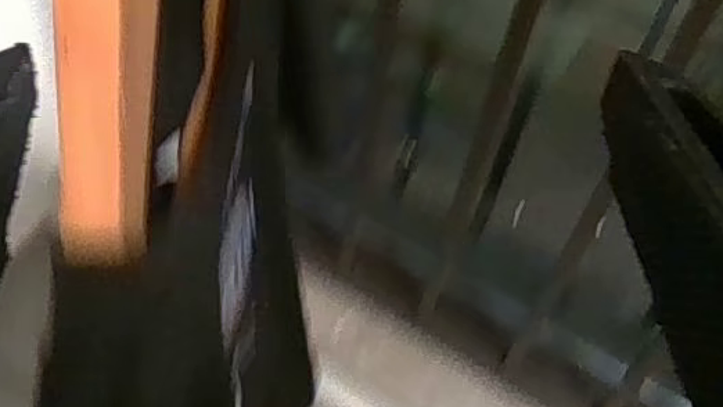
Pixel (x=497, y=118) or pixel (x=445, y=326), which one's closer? pixel (x=497, y=118)
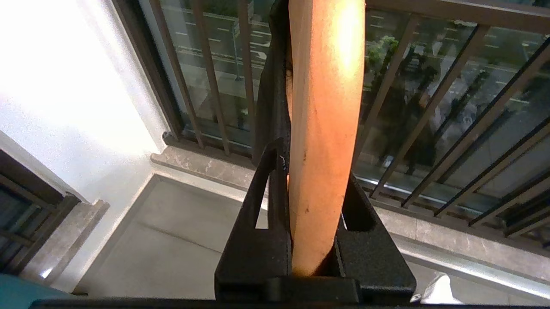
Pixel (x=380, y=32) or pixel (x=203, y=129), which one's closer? pixel (x=380, y=32)
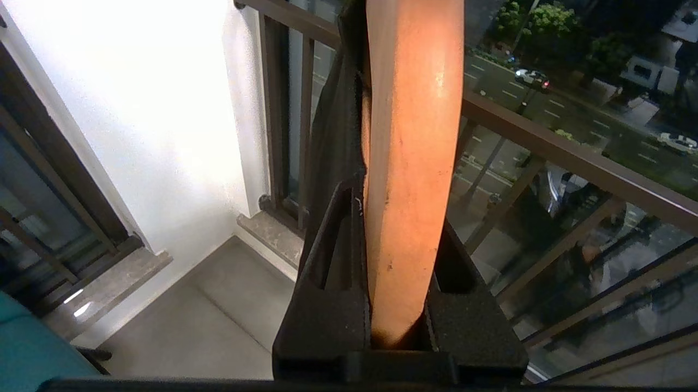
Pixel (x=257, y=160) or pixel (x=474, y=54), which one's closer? pixel (x=474, y=54)
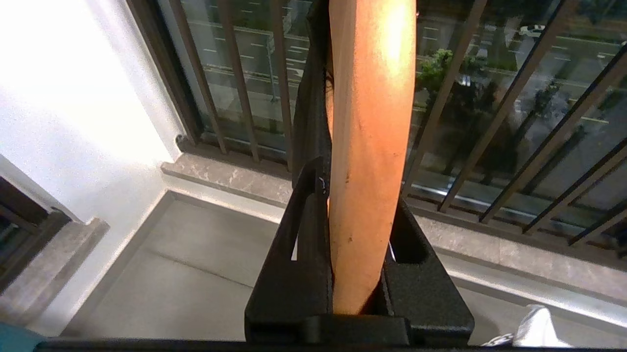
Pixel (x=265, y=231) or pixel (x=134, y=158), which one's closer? pixel (x=134, y=158)
